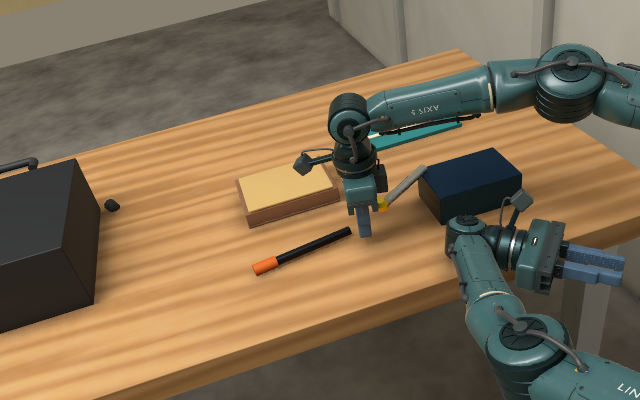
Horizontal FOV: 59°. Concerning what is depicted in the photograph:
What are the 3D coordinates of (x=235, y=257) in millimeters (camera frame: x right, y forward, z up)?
(-148, 1001, -101)

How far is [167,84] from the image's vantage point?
3717mm

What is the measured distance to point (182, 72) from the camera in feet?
12.624

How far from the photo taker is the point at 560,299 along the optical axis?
1748 millimetres

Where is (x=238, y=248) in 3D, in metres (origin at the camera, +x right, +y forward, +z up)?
(-0.146, 1.020, -0.087)

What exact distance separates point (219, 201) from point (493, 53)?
4.528 feet

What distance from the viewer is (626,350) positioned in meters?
1.567

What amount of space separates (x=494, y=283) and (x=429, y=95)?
267 mm

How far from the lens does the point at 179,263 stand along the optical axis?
3.324ft

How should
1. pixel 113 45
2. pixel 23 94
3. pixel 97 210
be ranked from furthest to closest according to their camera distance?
pixel 113 45
pixel 23 94
pixel 97 210

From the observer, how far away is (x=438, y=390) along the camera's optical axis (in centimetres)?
156.4

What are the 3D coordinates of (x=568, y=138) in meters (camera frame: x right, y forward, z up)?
(0.491, 1.127, 0.122)

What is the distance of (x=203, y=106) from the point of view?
334.3 cm

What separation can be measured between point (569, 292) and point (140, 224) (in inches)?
34.11

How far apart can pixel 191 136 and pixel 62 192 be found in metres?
0.435

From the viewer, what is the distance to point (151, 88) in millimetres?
3707

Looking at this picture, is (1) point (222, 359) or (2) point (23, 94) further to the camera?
(2) point (23, 94)

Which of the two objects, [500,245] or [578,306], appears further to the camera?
[578,306]

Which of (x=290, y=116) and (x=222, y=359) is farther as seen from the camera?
(x=290, y=116)

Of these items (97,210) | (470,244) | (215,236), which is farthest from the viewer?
(97,210)

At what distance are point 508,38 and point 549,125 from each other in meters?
0.909

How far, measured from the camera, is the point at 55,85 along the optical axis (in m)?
4.058

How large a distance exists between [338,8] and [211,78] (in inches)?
40.73
